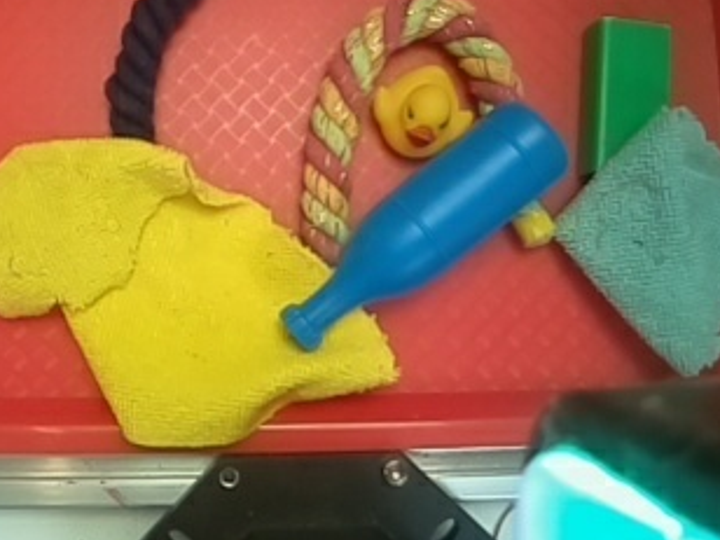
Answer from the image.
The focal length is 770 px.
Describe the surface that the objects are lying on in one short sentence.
The objects are lying on a red surface with a textured pattern.
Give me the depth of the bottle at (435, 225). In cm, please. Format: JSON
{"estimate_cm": 27}
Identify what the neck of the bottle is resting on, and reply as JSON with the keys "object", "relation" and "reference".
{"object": "bottle neck", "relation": "on", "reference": "yellow cloth"}
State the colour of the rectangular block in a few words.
Green
